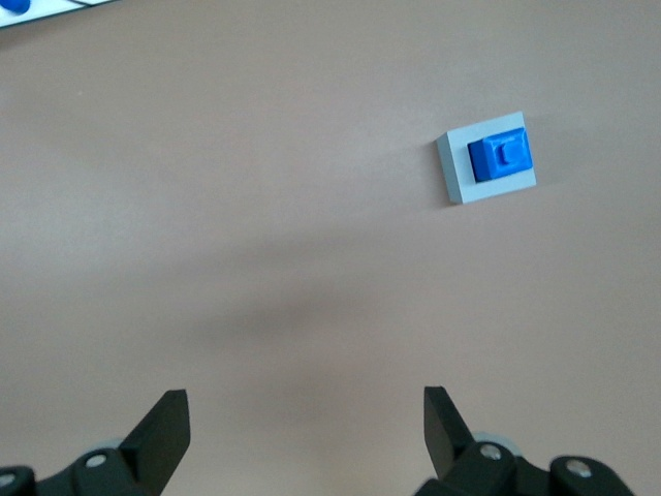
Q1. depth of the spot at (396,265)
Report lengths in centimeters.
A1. 58.8 centimeters

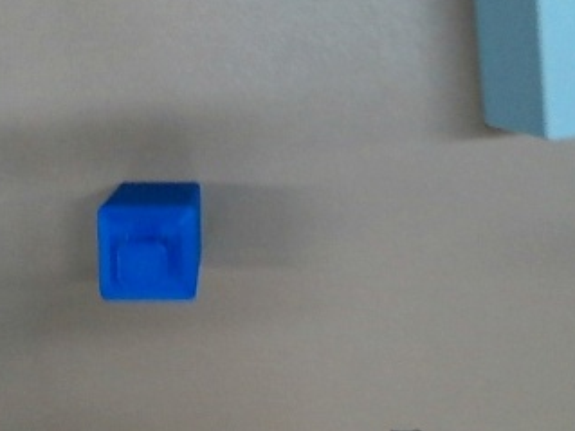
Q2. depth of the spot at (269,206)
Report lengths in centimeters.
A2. 38.8 centimeters

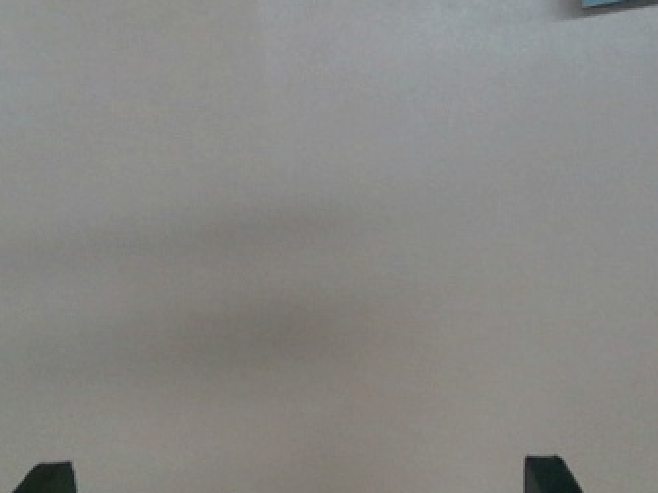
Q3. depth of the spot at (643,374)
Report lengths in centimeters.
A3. 64.8 centimeters

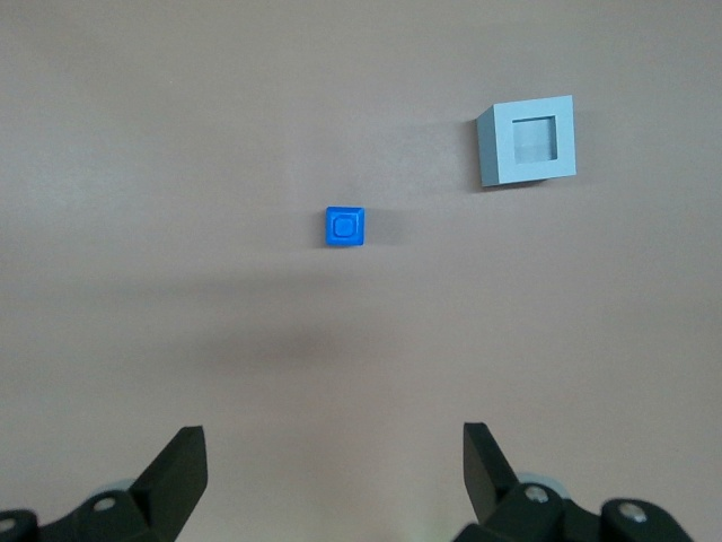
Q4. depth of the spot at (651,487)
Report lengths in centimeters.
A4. 63.4 centimeters

